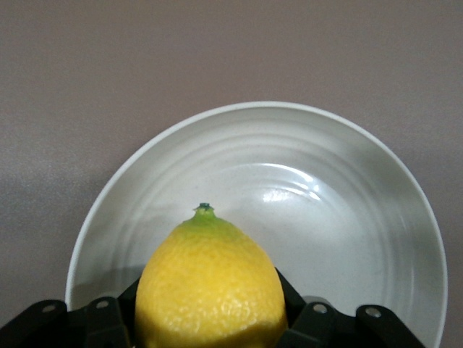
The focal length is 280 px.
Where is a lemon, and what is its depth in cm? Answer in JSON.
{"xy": [210, 291], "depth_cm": 10.0}
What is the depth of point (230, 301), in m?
0.100
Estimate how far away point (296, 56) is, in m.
0.169
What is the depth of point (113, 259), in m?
0.141
